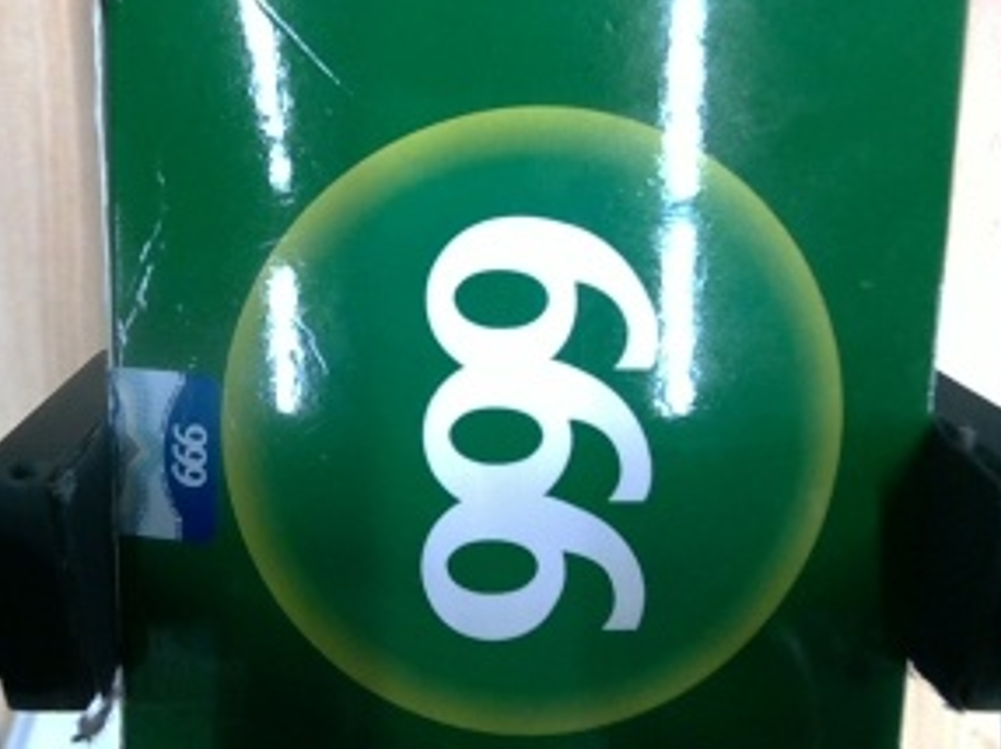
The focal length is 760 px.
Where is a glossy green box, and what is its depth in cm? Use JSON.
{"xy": [530, 159], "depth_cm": 6.7}
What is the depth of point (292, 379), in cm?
7.0
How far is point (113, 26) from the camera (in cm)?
6.6
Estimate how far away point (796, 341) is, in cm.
7.1
